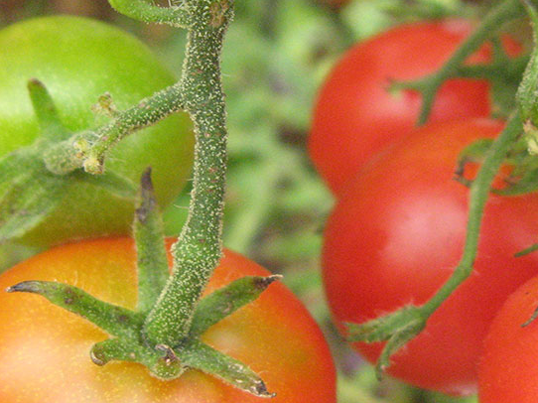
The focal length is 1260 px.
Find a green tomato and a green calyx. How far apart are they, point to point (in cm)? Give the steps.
Green tomato: at (73, 88), depth ≈ 21.0 cm
Green calyx: at (148, 294), depth ≈ 19.1 cm
Offset in the image plane ≈ 3.7 cm
Depth offset = 21.0 − 19.1 = 1.9 cm
Distance = √(offset in the image plane² + depth offset²) = √(3.7² + 1.9²) = 4.2 cm
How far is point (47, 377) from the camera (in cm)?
18.7
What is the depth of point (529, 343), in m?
0.188
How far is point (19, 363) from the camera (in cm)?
18.8
